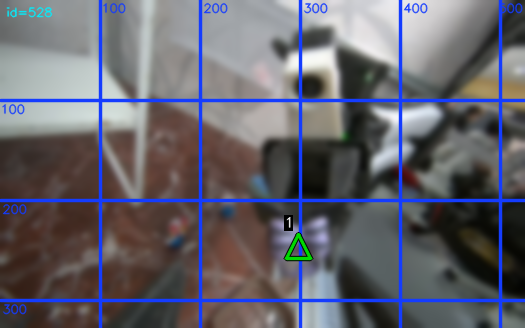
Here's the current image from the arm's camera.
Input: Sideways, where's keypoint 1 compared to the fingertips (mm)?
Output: 21mm right.
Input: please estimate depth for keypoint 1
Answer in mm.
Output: 98mm.
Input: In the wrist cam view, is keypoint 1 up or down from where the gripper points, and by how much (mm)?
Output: 6mm up.
